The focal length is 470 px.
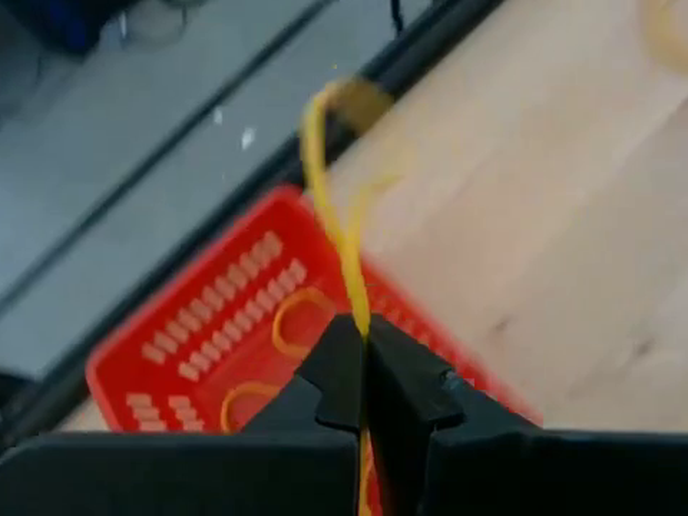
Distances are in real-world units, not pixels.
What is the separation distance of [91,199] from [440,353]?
65.86 inches

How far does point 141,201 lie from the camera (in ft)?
4.802

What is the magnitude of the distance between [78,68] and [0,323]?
1.140m

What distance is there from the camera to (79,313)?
1327 millimetres

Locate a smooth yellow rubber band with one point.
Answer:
[351, 264]

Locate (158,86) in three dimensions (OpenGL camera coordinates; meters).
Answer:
(-0.701, 0.646, -1.713)

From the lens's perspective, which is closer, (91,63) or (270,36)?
(270,36)

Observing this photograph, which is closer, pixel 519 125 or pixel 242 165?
pixel 519 125

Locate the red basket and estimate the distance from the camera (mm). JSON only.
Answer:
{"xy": [231, 318], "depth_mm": 212}

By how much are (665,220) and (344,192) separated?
0.143 meters

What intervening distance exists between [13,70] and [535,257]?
8.525ft

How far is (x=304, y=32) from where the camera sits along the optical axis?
63.23 inches

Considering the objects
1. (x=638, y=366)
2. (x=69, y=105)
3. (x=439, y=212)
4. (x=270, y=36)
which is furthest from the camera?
(x=69, y=105)

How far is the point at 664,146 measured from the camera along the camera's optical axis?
0.213 metres

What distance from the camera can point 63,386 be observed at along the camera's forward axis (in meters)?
0.233

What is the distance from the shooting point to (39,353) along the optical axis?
130.6 cm

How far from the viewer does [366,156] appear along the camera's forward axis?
0.253 metres

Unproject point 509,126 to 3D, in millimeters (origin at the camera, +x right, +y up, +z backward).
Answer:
(82, 66, -237)

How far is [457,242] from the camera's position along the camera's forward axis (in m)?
0.219
